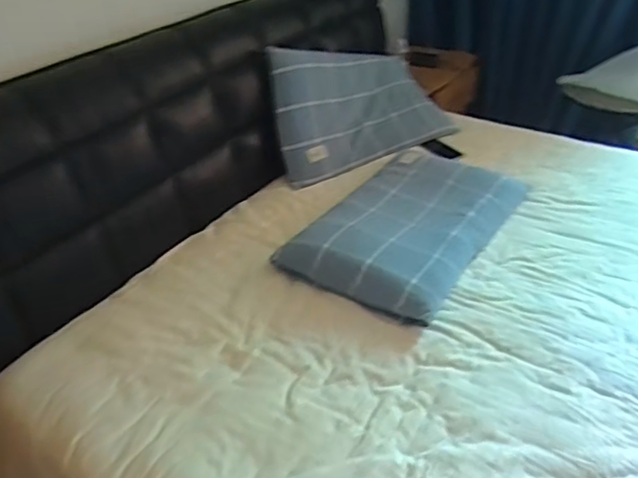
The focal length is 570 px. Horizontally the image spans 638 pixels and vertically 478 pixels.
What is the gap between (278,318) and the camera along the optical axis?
49.26 inches

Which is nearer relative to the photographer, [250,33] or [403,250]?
[403,250]

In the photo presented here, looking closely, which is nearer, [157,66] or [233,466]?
[233,466]

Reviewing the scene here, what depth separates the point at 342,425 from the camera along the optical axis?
1.030 meters

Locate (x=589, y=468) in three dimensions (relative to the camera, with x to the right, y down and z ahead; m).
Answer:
(0.453, 0.384, 0.942)

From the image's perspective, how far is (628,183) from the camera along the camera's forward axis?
1571 millimetres

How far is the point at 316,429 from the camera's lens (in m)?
1.022

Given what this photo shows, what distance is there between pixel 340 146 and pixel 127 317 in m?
0.839

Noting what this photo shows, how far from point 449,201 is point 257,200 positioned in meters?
0.541

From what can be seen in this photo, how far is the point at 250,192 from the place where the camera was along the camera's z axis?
165.4 centimetres

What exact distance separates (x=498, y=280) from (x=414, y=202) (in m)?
0.310

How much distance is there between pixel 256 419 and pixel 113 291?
540mm

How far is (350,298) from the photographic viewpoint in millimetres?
1283

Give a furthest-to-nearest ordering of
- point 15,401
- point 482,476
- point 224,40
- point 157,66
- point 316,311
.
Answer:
point 224,40
point 157,66
point 316,311
point 15,401
point 482,476

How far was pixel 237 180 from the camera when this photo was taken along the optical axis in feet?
5.347

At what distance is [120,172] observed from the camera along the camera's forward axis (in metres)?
1.339

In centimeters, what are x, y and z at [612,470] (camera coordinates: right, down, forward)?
(48.6, 38.4, 93.4)

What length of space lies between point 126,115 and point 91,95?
0.326 feet

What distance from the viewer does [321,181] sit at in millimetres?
1680

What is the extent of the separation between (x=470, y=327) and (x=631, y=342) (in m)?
0.318

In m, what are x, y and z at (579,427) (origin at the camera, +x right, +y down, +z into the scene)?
(0.466, 0.337, 1.006)

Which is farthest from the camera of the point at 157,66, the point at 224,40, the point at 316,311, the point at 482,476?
the point at 224,40

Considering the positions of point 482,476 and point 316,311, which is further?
point 316,311
